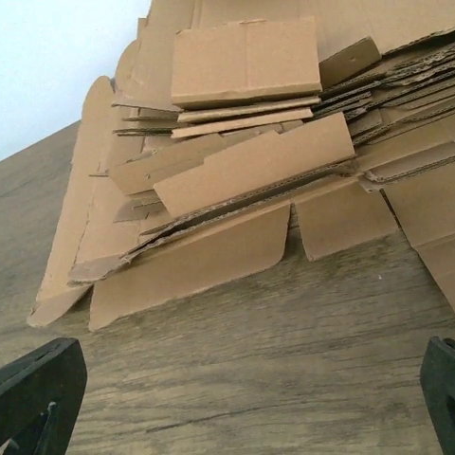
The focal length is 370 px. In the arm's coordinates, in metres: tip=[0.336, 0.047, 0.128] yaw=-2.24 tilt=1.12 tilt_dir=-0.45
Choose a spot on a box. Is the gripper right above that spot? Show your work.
Box: at (237, 63)
Where the gripper would land: (351, 426)
Error right in the picture ≈ -0.017 m
Error up in the picture ≈ 0.180 m
Picture right, in the arm's axes = (cos(yaw), sin(yaw)) = (cos(-2.24), sin(-2.24)) = (-0.620, -0.784)
Picture up, in the arm's axes = (-sin(yaw), cos(yaw)) = (0.784, -0.620)
Move = error right · picture right + error up · picture up = -0.017 · (-0.620, -0.784) + 0.180 · (0.784, -0.620) = (0.152, -0.098) m
New position = tip + move = (0.336, 0.047) + (0.152, -0.098) = (0.488, -0.051) m
Length of the move = √(0.152² + (-0.098)²) = 0.181 m
Lined up (within 0.02 m)? 0.181 ≥ 0.02, so no
